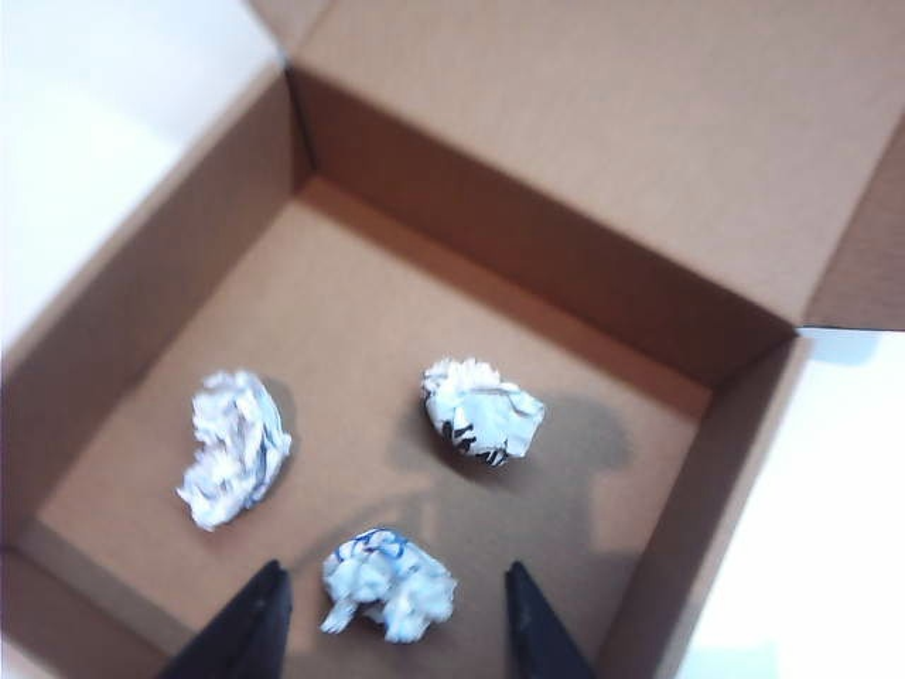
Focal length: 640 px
Prompt: Determine the left-right offset of the paper box located at (594,170) from the fingertips. (Unit: centimeters)
Response: right: 5.1

Prompt: Measured only along the gripper's pointing direction, how far away from the fingertips is the paper box located at (594,170) in centimeters? Number only.
Response: 15.4

